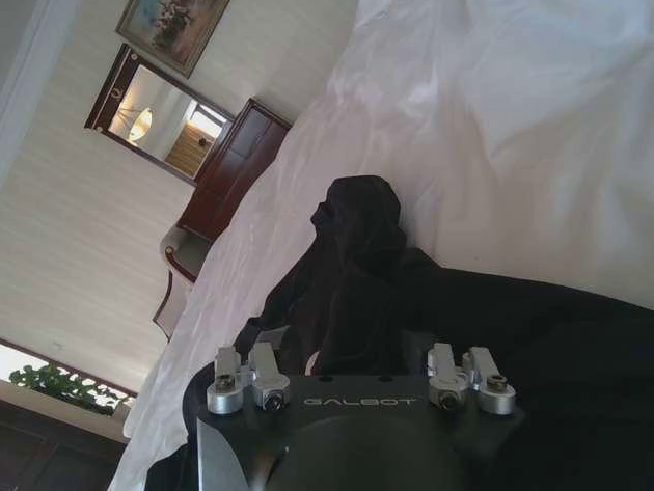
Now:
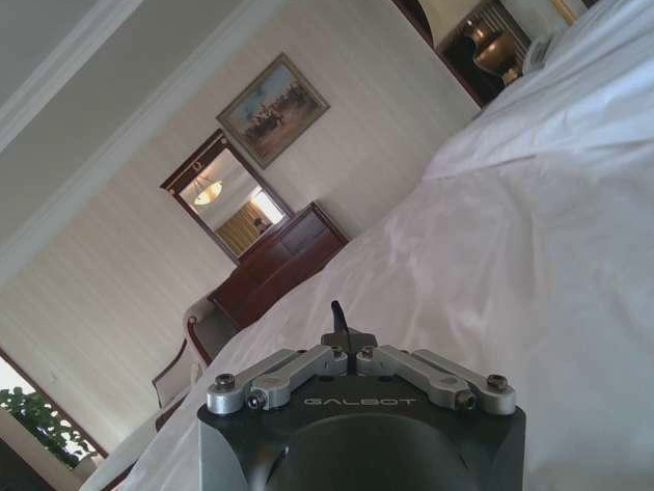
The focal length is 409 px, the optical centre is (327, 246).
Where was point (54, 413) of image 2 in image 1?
[73, 377]
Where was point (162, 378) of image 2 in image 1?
[161, 314]
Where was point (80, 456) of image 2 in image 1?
[113, 404]
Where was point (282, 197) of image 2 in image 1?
[218, 103]
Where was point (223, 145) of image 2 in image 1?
[136, 62]
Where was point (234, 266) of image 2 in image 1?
[192, 188]
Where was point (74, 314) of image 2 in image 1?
[50, 282]
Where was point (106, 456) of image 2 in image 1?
[136, 395]
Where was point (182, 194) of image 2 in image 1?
[111, 129]
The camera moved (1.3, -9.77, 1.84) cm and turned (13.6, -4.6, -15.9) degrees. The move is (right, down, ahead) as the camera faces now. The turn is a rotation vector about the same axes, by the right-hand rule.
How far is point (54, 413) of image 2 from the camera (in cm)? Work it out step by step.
Same point in image 1: (73, 377)
Lens distortion: small
Corrected for the turn = (73, 377) rotated by (-13.6, 4.6, 15.9) degrees = (57, 407)
Shift in y = 407 − 413 = -6 px, too small to triangulate
Depth by eye ≈ 438.5 cm
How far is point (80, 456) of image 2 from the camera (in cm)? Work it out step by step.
Same point in image 1: (113, 404)
Lens distortion: small
Corrected for the turn = (113, 404) rotated by (-13.6, 4.6, 15.9) degrees = (82, 449)
Shift in y = 449 − 456 = -7 px, too small to triangulate
Depth by eye ≈ 458.2 cm
